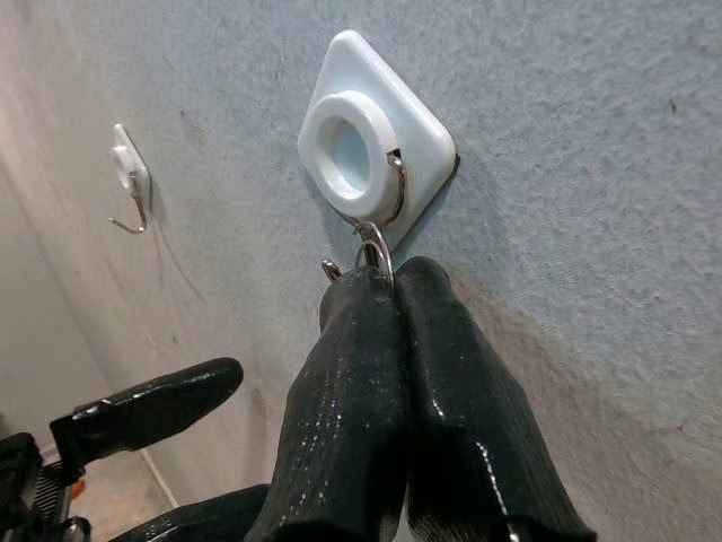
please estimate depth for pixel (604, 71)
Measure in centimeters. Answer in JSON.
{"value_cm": 7.0}

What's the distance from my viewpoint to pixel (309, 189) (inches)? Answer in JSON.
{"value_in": 5.8}

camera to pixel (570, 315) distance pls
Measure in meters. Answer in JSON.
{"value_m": 0.091}

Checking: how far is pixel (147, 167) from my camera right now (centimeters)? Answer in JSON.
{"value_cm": 27.5}

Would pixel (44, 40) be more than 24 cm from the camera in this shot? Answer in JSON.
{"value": true}

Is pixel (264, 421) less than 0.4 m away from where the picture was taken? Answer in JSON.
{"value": true}

